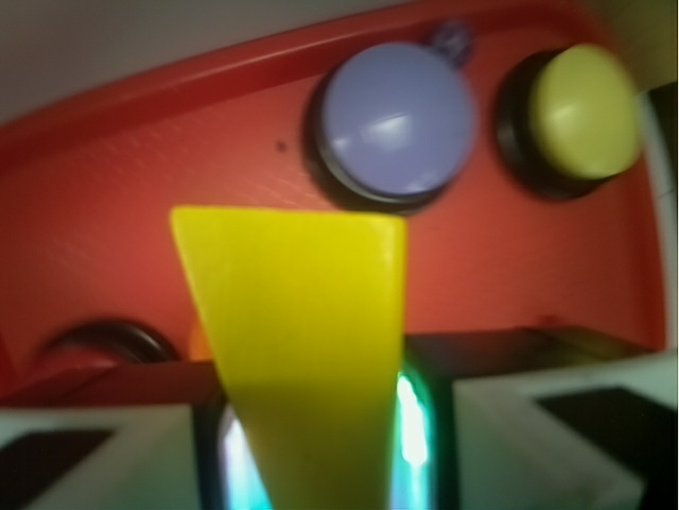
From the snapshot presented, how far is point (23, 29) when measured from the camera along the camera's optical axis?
0.143 m

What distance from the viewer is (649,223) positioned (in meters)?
0.207

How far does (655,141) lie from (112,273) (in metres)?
0.361

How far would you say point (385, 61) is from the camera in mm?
149

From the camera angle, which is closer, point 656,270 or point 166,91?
point 166,91

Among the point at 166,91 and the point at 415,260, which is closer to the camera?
the point at 166,91

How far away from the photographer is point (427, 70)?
151 millimetres

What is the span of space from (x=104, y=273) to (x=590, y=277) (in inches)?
11.33

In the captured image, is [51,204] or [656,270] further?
[656,270]

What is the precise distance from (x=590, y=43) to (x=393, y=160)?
0.154m

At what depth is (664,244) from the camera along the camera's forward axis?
0.739 ft

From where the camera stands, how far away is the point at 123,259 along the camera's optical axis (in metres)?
0.178

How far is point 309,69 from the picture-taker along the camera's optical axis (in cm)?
17.6

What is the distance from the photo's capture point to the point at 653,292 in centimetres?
21.5

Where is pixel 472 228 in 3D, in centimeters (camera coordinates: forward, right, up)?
(20.0, 8.7, 1.8)

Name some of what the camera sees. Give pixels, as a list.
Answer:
- block (298, 362)

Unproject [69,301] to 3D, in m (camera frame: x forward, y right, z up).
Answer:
(0.177, -0.133, -0.022)

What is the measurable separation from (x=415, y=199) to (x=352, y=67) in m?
0.066
